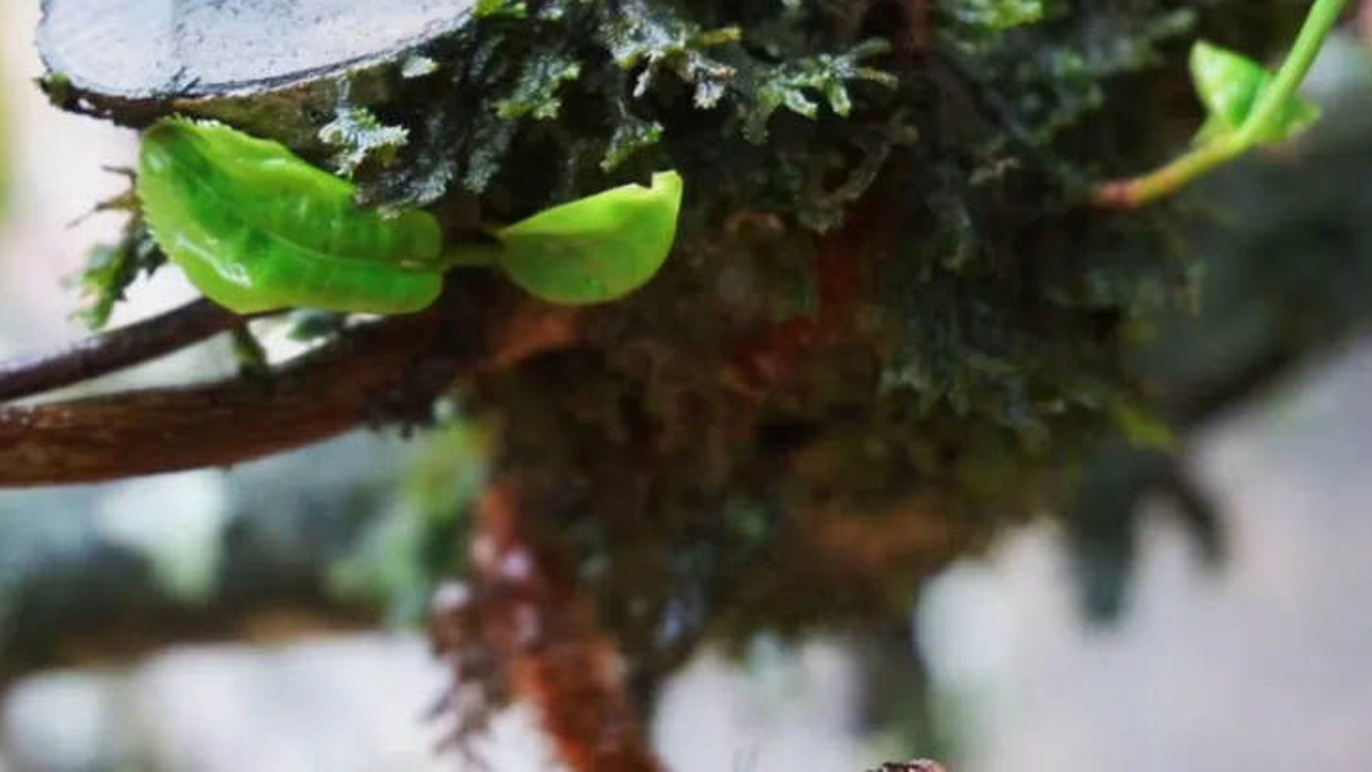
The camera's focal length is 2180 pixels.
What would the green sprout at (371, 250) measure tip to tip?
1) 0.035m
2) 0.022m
1)

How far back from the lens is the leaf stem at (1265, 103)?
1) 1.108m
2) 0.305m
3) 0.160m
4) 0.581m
3)

